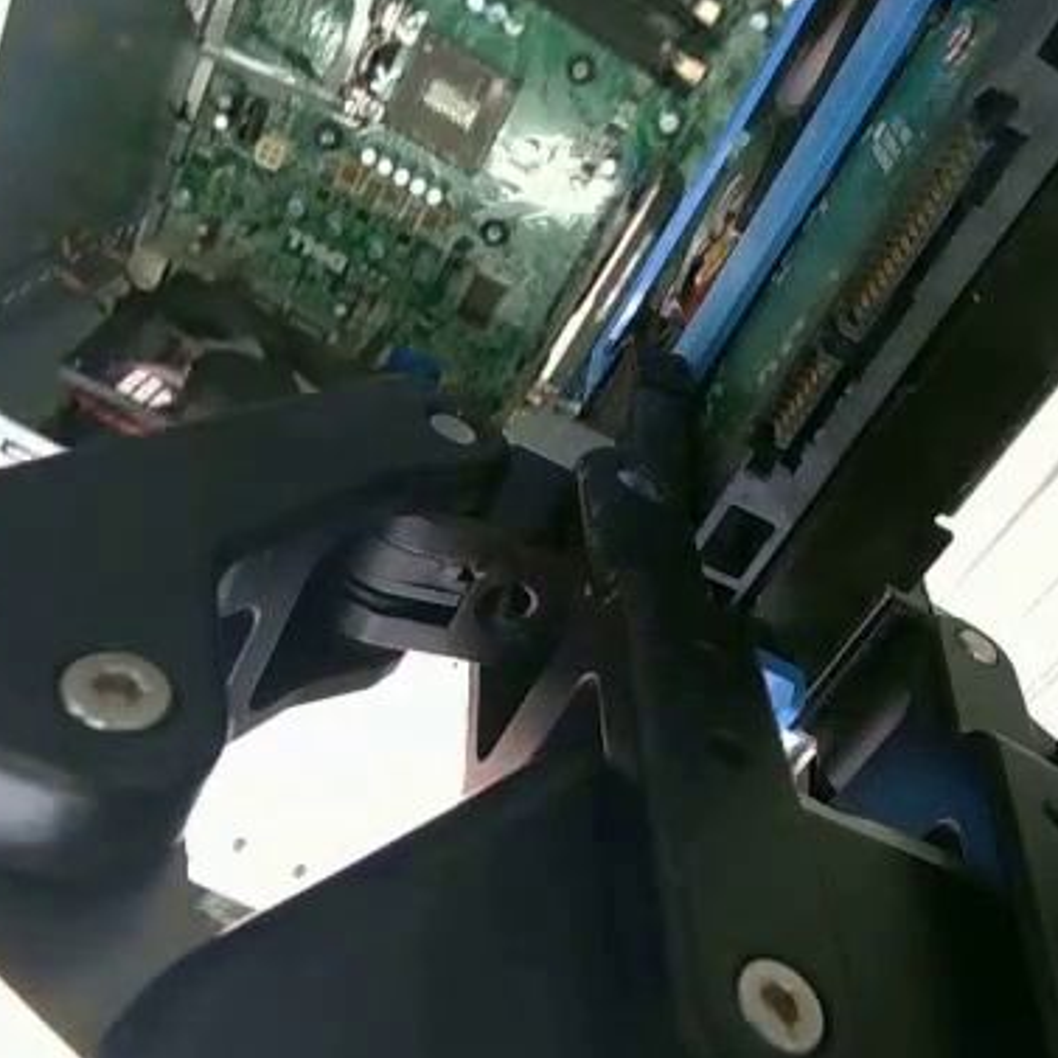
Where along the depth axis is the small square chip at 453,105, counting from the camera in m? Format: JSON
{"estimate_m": 0.432}
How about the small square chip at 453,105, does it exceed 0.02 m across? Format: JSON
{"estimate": true}
